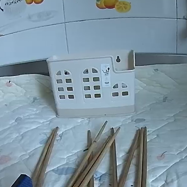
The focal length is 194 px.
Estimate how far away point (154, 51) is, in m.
0.541
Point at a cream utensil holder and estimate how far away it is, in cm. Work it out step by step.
Location: (91, 84)
Edges: (52, 88), (133, 82)
Apparent size = √((133 - 52)² + (88 - 82)²) = 81 px
Physical size ≈ 18.7 cm
Distance from the camera = focal length × physical size / apparent size = 194 × 18.7 / 81 = 44.8 cm
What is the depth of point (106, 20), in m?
0.507
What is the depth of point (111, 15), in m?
0.499
